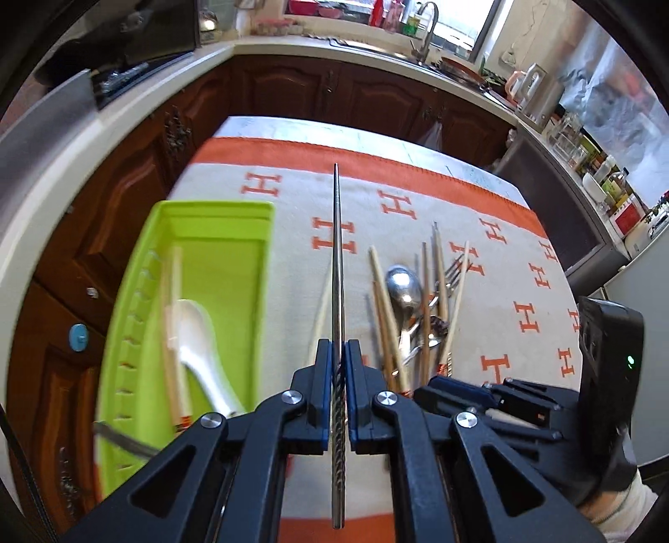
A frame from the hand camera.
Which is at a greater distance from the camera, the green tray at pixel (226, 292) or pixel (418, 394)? the green tray at pixel (226, 292)
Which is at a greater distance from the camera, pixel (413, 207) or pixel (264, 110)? pixel (264, 110)
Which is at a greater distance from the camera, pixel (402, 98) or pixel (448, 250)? pixel (402, 98)
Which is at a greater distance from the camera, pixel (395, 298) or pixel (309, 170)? pixel (309, 170)
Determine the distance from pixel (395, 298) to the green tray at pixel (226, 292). 15.6 cm
